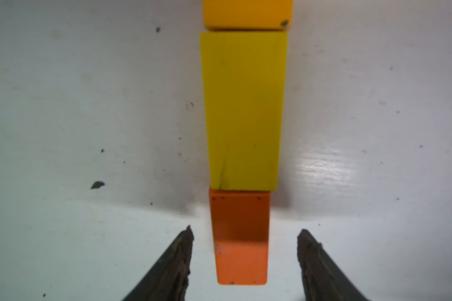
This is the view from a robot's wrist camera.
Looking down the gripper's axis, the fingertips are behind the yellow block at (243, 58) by 0.7 centimeters.
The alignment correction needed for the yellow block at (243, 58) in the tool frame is 0.1 centimeters left and 8.2 centimeters up.
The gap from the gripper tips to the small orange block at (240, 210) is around 2.0 centimeters.
